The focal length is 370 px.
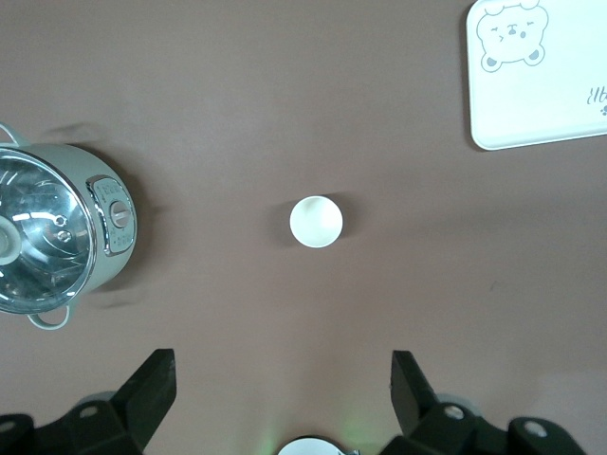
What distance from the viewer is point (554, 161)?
1.910ft

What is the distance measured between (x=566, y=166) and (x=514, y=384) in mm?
398

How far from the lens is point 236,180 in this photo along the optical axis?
61.4 centimetres

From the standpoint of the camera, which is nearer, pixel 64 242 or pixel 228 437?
pixel 64 242

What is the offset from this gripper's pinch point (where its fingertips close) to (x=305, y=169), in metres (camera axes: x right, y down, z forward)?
(0.009, -0.165, 0.440)

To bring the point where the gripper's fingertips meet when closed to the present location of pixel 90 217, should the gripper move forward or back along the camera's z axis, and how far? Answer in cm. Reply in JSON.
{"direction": "forward", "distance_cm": 34.3}

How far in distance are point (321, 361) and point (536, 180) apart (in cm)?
48.1

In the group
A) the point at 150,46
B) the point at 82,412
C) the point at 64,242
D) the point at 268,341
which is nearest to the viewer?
the point at 82,412

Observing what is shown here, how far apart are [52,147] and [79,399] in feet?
1.632

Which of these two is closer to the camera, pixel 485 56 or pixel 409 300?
pixel 485 56

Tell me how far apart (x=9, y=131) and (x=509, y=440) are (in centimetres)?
64.7

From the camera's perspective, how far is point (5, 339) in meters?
0.703

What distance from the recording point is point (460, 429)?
0.098 meters

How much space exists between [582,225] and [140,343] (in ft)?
2.647

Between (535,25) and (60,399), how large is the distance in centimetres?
106.5

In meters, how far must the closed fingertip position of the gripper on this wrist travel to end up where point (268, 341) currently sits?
0.535

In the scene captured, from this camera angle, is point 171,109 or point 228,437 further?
point 228,437

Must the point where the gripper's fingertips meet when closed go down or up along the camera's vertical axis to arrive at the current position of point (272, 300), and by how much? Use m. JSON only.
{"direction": "down", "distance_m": 0.062}

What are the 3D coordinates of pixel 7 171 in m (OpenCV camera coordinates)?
(-0.445, -0.090, 0.542)

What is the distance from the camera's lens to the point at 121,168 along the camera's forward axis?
61.9cm

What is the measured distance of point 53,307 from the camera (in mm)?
529

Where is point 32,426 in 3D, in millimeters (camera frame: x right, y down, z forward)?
(-84, 60, 113)

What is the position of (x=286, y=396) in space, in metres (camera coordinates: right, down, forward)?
(-0.038, 0.316, 0.701)

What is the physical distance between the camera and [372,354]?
0.673 m

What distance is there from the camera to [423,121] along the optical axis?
579mm

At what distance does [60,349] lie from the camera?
70.2 centimetres

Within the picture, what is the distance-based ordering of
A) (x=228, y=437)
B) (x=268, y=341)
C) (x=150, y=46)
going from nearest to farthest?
(x=150, y=46), (x=268, y=341), (x=228, y=437)
